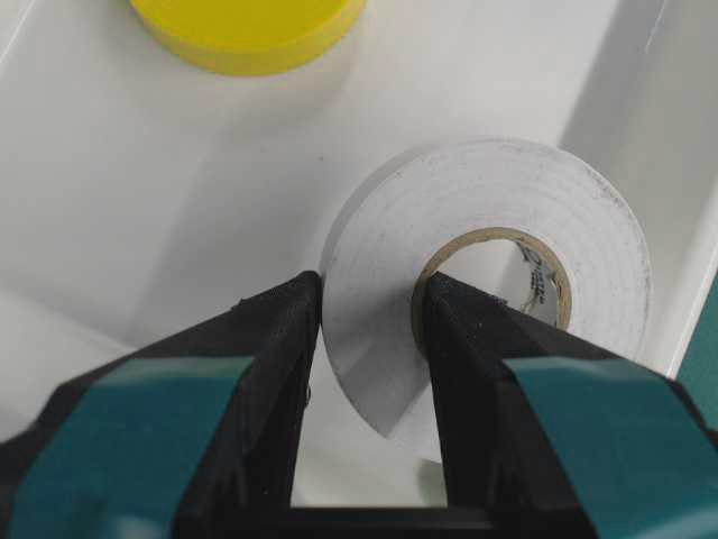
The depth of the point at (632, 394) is 77 mm.
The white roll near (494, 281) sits 197 mm from the camera.
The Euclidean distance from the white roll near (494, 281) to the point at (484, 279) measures 3 mm.
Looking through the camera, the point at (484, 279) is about 196 mm away.
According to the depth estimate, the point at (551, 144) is 211 mm from the camera.
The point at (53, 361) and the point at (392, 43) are 132 mm apart.
